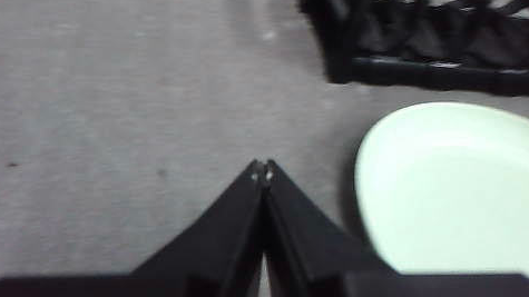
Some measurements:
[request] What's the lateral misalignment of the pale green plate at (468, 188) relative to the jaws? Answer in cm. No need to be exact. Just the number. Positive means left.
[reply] -13
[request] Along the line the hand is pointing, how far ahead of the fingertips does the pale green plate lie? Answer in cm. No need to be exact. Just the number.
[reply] 15
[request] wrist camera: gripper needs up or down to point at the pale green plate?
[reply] down
